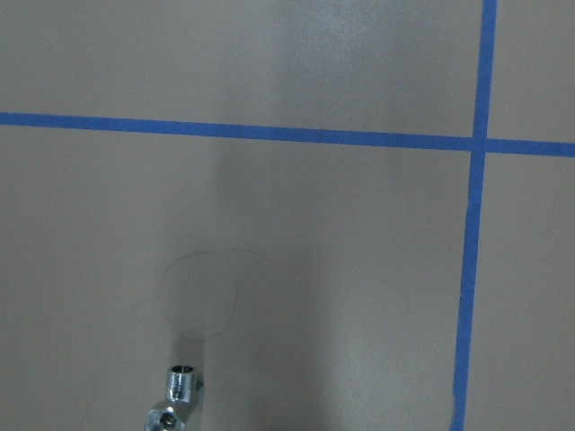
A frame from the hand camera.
A string stretched from the point at (x=81, y=325) to the point at (x=109, y=406) would measure 6.8cm.
A string stretched from the point at (x=177, y=24) to the point at (x=472, y=191) would measure 25.6cm.
A string stretched from the point at (x=515, y=410) to the point at (x=73, y=161) would measure 38.5cm.
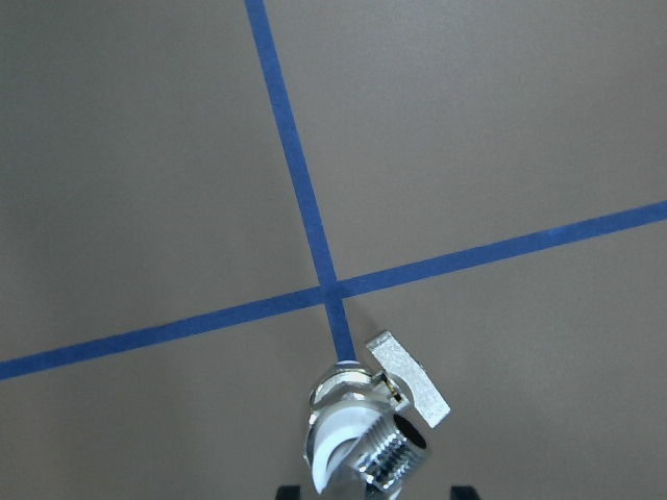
A string stretched from the point at (x=80, y=308) to the point at (x=296, y=221) would measure 13.1cm.
A string stretched from the point at (x=13, y=153) to the point at (x=41, y=229) would measure 4.6cm.
A string stretched from the point at (x=235, y=195) to the point at (x=197, y=145) would measure 3.5cm.
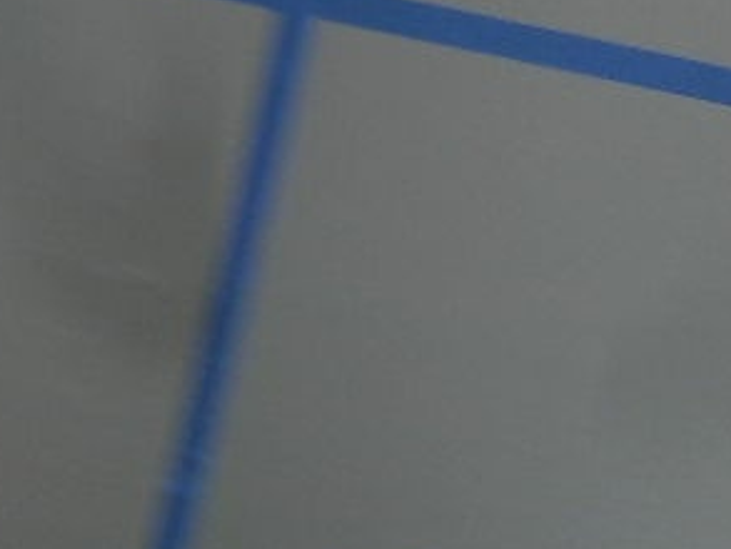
A string stretched from the point at (x=300, y=203) to the point at (x=260, y=255) would measure 1.8cm.
A string stretched from the point at (x=687, y=285) to the point at (x=270, y=532) would measure 13.6cm.
A string stretched from the point at (x=430, y=153) to the point at (x=285, y=283) would measure 5.3cm.
